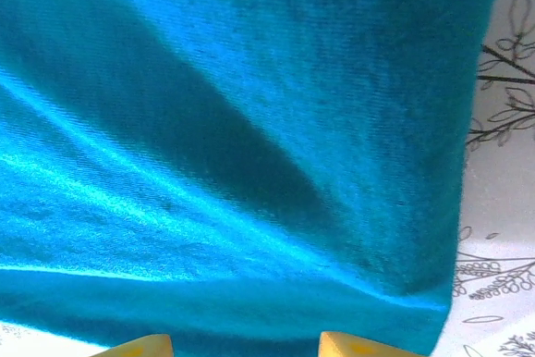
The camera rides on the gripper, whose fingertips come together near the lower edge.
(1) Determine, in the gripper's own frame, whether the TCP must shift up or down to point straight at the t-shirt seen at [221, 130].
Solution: up
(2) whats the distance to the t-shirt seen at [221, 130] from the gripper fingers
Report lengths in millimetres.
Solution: approx. 57 mm
